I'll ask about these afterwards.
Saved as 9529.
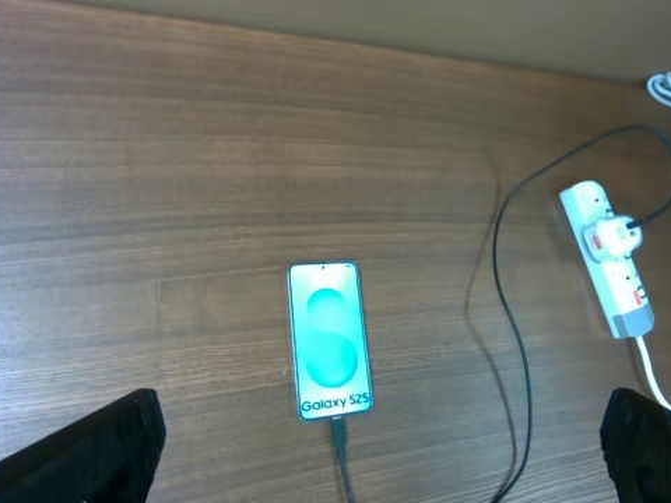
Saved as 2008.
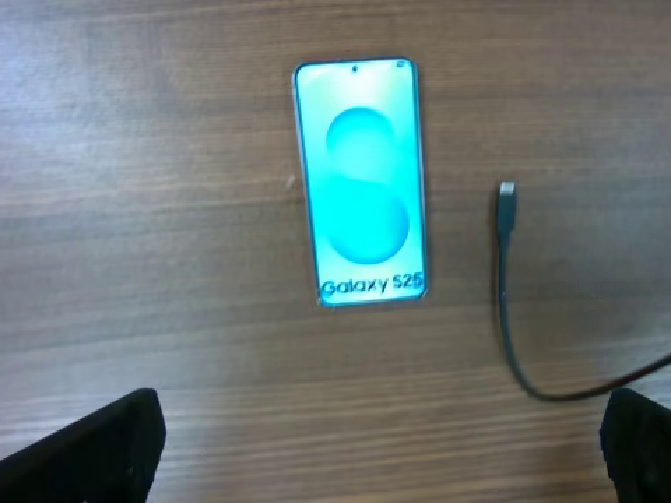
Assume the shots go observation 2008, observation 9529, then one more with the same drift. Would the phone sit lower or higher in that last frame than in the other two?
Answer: lower
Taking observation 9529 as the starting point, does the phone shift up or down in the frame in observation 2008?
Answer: up
